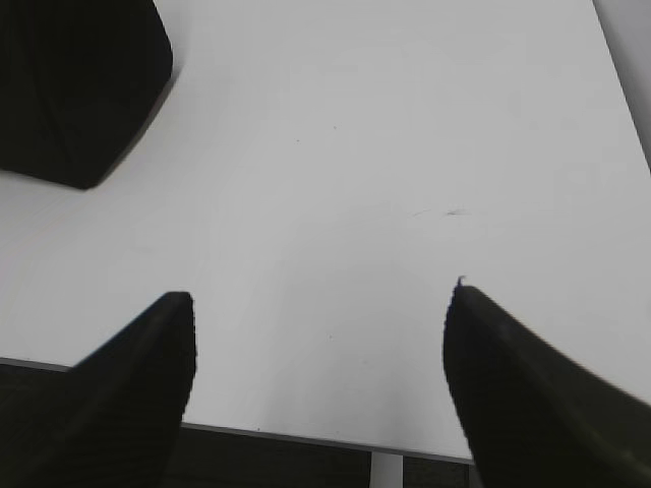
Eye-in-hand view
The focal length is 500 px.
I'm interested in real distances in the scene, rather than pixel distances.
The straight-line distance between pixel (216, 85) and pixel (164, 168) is 3 inches.
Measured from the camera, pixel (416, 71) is 16 inches away.
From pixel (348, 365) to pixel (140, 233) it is 6 inches.
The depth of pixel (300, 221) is 13 inches.
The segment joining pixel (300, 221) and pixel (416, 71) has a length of 7 inches.
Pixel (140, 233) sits 13 inches from the camera.
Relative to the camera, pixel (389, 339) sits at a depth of 12 inches.
